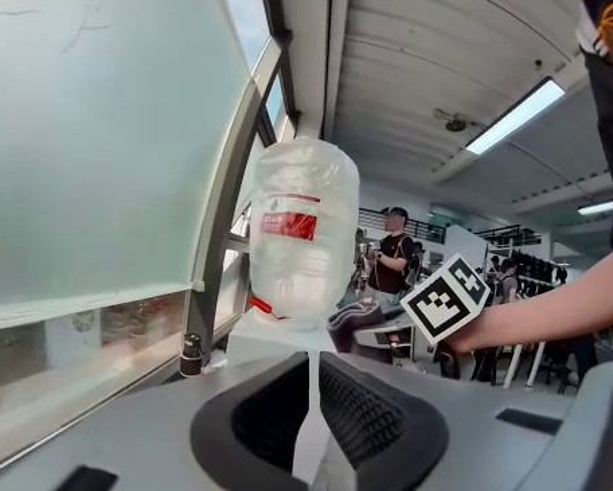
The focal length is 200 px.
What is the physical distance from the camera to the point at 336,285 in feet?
1.578

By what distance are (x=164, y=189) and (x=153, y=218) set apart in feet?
0.379

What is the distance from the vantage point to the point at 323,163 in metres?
0.459

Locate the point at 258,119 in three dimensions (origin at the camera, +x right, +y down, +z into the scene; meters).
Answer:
(-0.271, -0.717, 1.037)

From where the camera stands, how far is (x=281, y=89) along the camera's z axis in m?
1.632

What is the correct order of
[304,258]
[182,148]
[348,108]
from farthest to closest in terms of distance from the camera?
[348,108]
[182,148]
[304,258]

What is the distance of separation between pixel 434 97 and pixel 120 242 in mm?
2653

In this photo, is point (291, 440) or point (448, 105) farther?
point (448, 105)

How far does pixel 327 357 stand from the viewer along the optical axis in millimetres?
98

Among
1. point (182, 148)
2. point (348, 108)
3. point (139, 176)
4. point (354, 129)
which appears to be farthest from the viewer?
point (354, 129)

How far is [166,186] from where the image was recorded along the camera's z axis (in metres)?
0.652

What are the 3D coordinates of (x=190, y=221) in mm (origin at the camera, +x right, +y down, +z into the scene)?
(-524, -112, 847)

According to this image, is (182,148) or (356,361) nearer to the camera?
(356,361)

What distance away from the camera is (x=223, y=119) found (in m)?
0.900

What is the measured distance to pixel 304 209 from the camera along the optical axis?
0.452 meters

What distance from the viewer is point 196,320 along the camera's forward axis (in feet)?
2.941

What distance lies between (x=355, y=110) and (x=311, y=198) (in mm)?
2353

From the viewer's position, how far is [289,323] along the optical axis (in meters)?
0.486

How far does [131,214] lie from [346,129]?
2743 millimetres

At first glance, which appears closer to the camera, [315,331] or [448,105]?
[315,331]

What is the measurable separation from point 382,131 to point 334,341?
2.839 m

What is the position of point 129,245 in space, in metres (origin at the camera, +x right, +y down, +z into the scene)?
(-0.565, -0.004, 0.534)

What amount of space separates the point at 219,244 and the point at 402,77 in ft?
7.094
